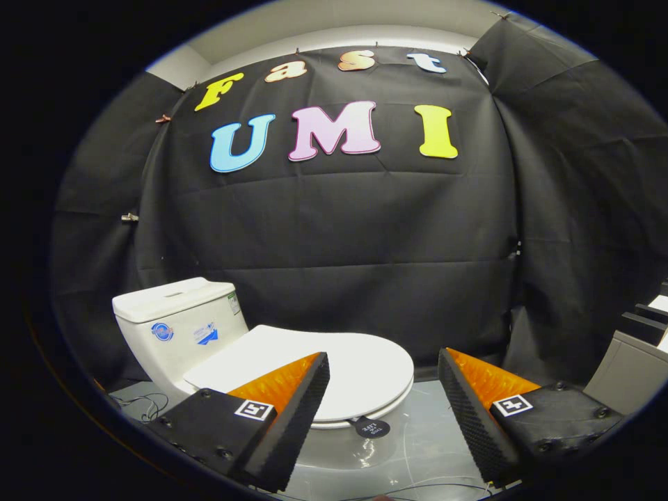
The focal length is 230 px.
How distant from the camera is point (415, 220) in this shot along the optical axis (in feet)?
2.546

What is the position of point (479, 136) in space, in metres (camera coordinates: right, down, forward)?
(0.585, -0.582, 0.715)

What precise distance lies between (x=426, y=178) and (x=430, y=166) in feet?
0.204

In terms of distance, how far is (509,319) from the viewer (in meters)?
0.734

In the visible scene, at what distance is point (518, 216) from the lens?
0.703 meters

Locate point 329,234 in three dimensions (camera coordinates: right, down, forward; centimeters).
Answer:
(-1.7, -6.4, 81.4)

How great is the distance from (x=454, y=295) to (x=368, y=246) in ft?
1.288

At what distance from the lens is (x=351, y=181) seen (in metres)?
0.803

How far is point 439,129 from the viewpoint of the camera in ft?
2.446

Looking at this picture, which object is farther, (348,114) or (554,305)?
(348,114)

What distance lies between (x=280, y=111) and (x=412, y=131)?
23.45 inches

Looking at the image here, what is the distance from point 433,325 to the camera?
2.541ft

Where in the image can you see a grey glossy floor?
(419,445)

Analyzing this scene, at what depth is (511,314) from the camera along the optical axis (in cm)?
72.8

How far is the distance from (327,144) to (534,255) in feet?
3.128

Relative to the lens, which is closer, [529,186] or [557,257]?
[557,257]

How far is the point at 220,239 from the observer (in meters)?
0.865

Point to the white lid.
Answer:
(350, 369)

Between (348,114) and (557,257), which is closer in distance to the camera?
(557,257)
